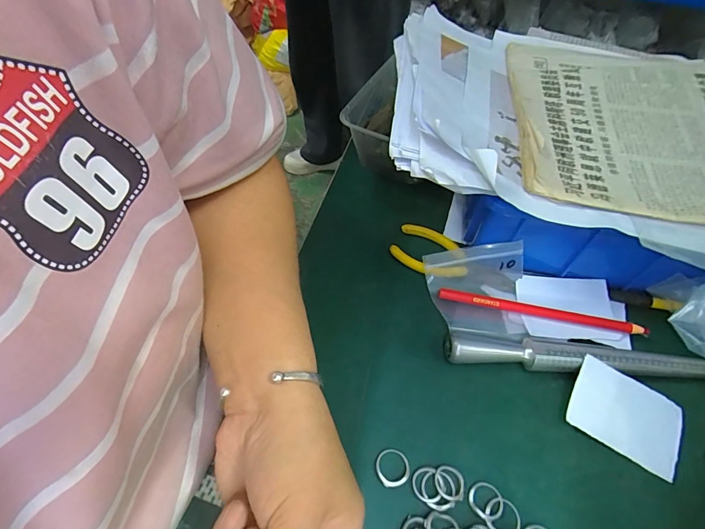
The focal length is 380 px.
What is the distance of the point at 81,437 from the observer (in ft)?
0.509

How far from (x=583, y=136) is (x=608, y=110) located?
44 millimetres

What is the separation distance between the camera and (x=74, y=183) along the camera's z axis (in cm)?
14.0

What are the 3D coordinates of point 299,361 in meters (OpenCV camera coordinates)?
(-0.029, 0.053, 0.205)

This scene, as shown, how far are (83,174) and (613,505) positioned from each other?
34.1cm

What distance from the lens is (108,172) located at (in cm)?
15.3

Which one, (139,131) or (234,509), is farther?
(234,509)

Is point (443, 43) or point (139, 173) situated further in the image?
point (443, 43)

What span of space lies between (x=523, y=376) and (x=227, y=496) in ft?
0.713

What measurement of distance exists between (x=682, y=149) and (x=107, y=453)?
420 millimetres

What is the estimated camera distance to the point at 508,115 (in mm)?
309

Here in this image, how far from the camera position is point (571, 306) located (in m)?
0.315

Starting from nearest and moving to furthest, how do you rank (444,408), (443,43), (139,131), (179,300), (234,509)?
1. (139,131)
2. (234,509)
3. (179,300)
4. (444,408)
5. (443,43)

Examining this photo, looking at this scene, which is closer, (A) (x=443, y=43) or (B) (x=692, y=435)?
(B) (x=692, y=435)

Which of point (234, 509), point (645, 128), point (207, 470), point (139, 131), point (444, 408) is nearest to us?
point (139, 131)

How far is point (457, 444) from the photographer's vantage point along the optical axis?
0.256 meters

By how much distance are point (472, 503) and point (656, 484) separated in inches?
4.97

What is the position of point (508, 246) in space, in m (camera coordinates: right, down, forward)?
(0.125, -0.015, 0.303)

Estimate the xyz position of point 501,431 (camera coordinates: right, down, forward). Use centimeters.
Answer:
(10.4, 11.6, 26.3)

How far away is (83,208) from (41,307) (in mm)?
39

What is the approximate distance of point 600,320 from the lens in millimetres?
303

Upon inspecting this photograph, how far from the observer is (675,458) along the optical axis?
25.5cm

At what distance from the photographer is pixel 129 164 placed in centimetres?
15.7
